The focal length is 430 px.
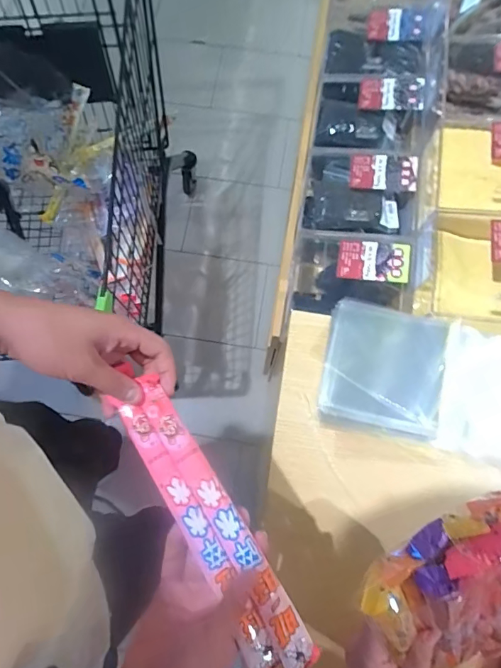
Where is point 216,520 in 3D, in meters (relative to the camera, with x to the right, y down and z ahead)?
(-0.029, 0.158, 0.369)

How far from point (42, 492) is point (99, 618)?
160 mm

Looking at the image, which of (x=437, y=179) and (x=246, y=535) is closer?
(x=246, y=535)

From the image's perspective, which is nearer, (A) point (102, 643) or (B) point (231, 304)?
(A) point (102, 643)

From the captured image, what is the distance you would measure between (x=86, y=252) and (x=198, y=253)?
0.534 meters

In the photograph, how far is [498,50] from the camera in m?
0.712

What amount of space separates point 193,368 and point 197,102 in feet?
3.206

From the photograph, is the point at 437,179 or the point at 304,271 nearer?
the point at 437,179

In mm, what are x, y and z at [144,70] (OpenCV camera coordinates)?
(-205, -509, 838)

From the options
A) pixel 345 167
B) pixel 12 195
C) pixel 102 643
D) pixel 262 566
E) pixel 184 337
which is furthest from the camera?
pixel 184 337

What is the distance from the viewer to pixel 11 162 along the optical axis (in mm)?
914

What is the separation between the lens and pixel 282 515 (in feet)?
1.873

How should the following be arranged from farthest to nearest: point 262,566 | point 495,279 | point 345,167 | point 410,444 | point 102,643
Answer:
point 345,167
point 495,279
point 410,444
point 102,643
point 262,566

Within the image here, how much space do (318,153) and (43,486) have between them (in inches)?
28.41

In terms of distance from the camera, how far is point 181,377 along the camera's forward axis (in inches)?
54.18

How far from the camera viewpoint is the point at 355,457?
0.597 meters

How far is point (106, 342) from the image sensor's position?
0.372m

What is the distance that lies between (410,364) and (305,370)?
150 millimetres

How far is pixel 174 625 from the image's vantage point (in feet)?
1.171

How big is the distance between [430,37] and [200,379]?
3.390ft

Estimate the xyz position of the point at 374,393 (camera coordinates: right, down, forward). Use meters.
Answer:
(0.174, 0.083, 0.611)

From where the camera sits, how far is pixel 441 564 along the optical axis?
302 mm

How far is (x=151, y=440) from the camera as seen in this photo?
1.281 ft
